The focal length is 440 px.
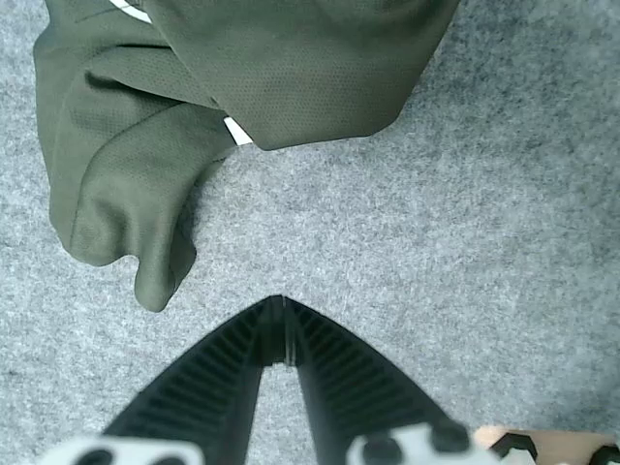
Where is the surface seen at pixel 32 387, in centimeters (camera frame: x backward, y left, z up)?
(-25.3, 16.0, -8.8)

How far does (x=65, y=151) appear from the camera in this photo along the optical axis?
0.176 meters

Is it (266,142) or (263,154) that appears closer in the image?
(266,142)

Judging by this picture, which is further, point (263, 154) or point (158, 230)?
point (263, 154)

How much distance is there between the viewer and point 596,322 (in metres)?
0.219

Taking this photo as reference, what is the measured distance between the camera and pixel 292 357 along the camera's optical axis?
0.387 feet

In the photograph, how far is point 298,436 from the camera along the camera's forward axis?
0.252m

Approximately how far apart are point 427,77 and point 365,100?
3.6cm

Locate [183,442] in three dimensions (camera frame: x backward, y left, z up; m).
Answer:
(-0.078, 0.022, -0.037)

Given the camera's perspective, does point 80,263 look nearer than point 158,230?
No

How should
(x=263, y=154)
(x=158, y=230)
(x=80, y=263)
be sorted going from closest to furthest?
(x=158, y=230) < (x=263, y=154) < (x=80, y=263)

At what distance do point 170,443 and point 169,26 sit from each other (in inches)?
5.39

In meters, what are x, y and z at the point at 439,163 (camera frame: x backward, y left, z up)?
(-0.201, -0.060, 0.032)

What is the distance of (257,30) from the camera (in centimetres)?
16.1

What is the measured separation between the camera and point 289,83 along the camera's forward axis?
16.5 cm

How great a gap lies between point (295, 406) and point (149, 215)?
0.136m

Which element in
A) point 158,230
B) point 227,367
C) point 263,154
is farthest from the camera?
point 263,154

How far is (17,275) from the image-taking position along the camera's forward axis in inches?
9.15

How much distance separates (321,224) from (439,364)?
0.323 ft

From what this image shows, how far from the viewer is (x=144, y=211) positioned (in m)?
0.183

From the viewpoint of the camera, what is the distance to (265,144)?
181mm

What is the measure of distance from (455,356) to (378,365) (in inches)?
5.77

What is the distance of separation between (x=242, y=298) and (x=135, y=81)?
0.115 m
